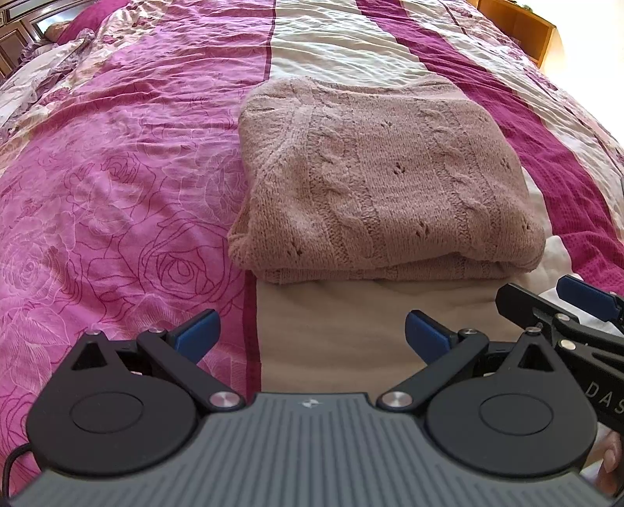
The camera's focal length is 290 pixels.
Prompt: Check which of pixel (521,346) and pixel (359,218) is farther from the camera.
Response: Pixel (359,218).

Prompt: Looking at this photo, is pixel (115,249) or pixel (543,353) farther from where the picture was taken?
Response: Pixel (115,249).

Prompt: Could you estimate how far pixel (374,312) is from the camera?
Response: Around 17.4 centimeters.

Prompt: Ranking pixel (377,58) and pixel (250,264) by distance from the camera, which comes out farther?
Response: Pixel (377,58).

